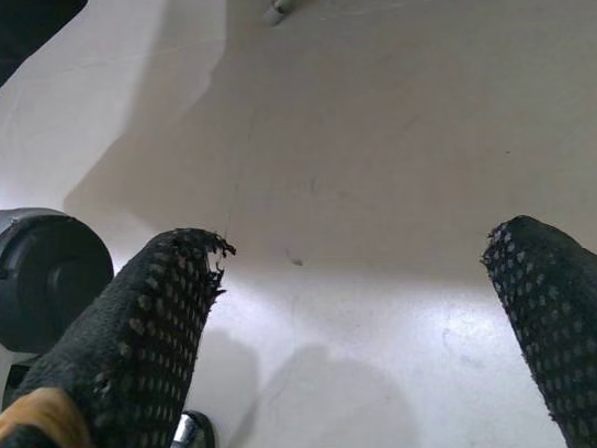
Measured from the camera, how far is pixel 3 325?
8.69 inches

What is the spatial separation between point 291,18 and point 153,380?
0.664 meters

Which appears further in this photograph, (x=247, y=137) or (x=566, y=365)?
(x=247, y=137)

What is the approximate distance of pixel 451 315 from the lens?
41.9 centimetres

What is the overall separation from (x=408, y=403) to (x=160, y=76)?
2.017ft

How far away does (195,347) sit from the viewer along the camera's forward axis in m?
0.082

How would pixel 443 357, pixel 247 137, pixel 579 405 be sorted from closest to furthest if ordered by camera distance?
pixel 579 405 < pixel 443 357 < pixel 247 137

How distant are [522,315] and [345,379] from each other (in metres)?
0.381

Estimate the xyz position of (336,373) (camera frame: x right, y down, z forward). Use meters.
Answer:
(0.038, 0.150, 0.443)

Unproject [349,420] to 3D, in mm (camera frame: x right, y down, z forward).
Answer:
(49, 186, 420)

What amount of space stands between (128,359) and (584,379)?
6.6 centimetres

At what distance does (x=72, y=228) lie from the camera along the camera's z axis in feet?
0.841

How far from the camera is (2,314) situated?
0.720ft

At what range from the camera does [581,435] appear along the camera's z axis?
0.066 m

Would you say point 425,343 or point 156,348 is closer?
point 156,348

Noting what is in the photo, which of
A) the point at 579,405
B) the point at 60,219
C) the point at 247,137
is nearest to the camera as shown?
the point at 579,405

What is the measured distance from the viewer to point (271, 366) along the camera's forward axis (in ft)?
1.559

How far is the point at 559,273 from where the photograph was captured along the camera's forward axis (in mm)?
72

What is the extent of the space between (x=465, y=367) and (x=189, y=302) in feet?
1.247

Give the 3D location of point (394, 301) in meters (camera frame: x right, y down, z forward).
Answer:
(0.097, 0.078, 0.445)

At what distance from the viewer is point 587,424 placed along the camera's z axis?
0.065 m

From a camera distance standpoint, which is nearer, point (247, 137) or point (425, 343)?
point (425, 343)

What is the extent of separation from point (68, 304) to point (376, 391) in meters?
0.290
